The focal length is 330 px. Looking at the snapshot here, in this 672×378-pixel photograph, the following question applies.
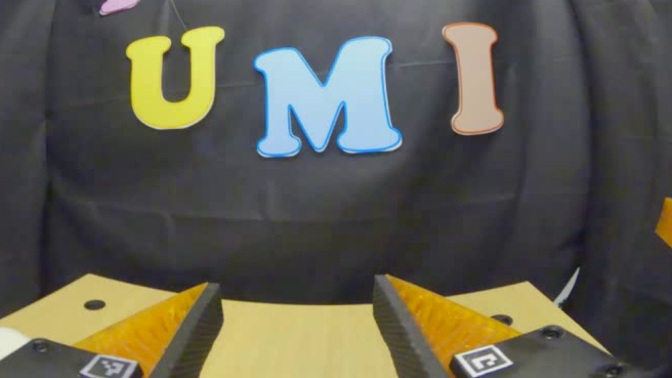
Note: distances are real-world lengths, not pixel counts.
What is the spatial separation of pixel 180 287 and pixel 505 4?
1587mm

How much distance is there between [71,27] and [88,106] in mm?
470

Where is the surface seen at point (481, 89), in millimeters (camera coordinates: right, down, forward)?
(460, -321, 885)

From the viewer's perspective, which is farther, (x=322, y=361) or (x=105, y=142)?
(x=105, y=142)

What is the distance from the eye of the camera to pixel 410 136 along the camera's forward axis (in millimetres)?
928

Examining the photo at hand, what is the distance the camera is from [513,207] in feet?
3.113

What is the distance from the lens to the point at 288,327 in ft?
2.403

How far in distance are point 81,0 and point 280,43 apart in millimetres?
1032

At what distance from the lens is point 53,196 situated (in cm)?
101.5

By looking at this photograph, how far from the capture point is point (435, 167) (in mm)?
938

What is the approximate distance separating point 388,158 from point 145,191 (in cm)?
82.2

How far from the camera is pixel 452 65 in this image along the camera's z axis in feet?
2.899

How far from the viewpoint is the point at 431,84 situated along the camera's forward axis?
0.899m

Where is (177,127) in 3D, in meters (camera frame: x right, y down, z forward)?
(-0.517, -0.216, 0.953)

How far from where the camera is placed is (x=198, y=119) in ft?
3.105

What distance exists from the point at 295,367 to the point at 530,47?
1179 mm

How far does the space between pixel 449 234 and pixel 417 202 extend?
162 mm

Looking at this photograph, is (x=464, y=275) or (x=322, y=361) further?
(x=464, y=275)

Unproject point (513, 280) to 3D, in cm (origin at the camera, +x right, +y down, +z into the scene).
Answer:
(62.7, 39.0, 98.4)

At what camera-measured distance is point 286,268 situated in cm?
100.5

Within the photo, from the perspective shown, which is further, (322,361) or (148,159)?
(148,159)
